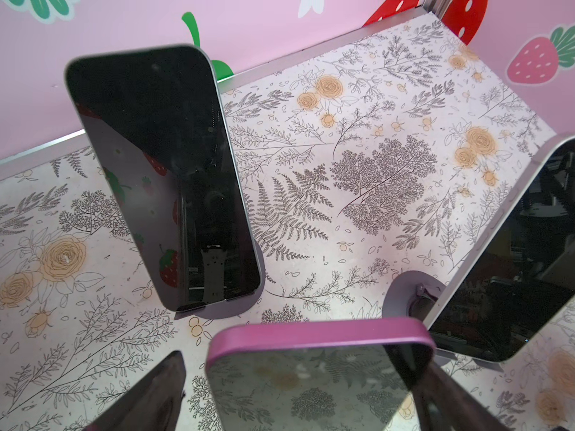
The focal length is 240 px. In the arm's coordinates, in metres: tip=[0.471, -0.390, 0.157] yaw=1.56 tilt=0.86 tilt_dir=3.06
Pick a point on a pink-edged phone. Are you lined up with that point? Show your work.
Pink-edged phone: pixel (331, 376)
Going straight down, the gripper lands at: (297, 365)
Gap right in the picture ≈ 0.010 m
Gap up in the picture ≈ -0.001 m
Picture right, in the arm's axes = (cos(yaw), sin(yaw)) = (cos(1.56), sin(1.56)) = (0.011, 1.000)
Picture up, in the arm's axes = (-sin(yaw), cos(yaw)) = (-1.000, 0.011)
Move = gap right · picture right + gap up · picture up = 0.010 · (0.011, 1.000) + (-0.001) · (-1.000, 0.011) = (0.001, 0.010) m
Target = tip + move = (0.471, -0.390) + (0.001, 0.010) = (0.472, -0.380) m
Length of the move = √(0.001² + 0.010²) = 0.010 m
Lined up (within 0.02 m)? 0.010 < 0.02, so yes
